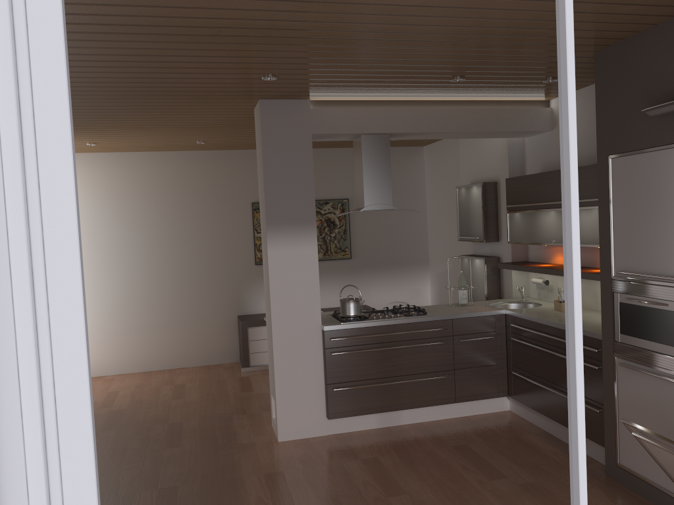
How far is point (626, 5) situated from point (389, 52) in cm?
125

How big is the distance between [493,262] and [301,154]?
2.38 m

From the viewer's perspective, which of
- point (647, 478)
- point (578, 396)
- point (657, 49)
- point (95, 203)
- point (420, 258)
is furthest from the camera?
point (420, 258)

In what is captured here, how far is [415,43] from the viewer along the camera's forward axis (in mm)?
3262

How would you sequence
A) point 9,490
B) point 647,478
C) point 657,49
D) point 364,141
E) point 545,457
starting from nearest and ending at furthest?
point 9,490 → point 657,49 → point 647,478 → point 545,457 → point 364,141

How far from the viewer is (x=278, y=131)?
4553 mm

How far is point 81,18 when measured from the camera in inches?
104

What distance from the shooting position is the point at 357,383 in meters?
4.70

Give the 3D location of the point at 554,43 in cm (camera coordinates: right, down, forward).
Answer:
(127, -122, 341)

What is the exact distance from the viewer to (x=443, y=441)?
14.7 ft

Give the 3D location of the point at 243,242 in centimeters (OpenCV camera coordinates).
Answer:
(-119, -12, 743)

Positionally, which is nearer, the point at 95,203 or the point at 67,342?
the point at 67,342

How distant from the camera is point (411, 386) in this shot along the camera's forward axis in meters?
4.81

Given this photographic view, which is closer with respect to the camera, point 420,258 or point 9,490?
point 9,490

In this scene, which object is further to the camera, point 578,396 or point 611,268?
point 611,268

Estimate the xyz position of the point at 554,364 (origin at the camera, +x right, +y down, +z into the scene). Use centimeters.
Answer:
(161, 83, 433)

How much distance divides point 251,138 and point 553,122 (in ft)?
10.4

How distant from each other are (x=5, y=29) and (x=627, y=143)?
332cm

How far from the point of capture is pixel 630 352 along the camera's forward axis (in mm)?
3502

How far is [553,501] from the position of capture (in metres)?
3.47

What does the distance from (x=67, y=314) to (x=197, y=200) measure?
6.39m

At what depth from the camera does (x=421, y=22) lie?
2.93m

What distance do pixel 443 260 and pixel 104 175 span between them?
170 inches
